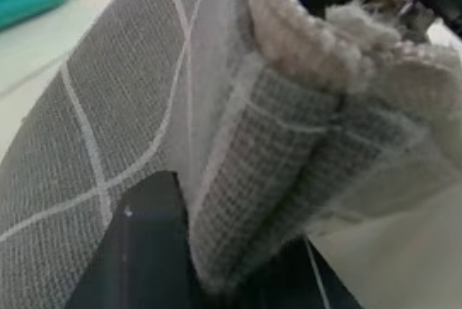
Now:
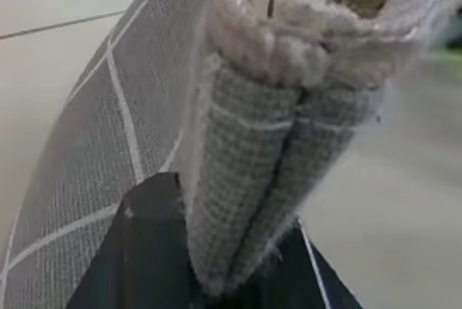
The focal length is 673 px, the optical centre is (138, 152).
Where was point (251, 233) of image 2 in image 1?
on the gripper
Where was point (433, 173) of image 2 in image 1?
hidden
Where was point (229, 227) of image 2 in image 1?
on the gripper
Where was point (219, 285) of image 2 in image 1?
on the gripper
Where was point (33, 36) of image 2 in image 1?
out of view
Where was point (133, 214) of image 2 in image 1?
on the gripper
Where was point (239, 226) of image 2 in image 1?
on the gripper
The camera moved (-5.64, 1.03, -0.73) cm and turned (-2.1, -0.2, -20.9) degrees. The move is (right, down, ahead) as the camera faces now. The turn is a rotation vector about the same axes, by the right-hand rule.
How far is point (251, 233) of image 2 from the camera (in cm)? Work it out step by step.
Same point in image 1: it moves with the camera, so can't triangulate
Depth ~ 6.2 cm
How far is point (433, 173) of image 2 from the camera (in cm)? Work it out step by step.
Same point in image 1: hidden, so can't triangulate
Depth ~ 26.5 cm
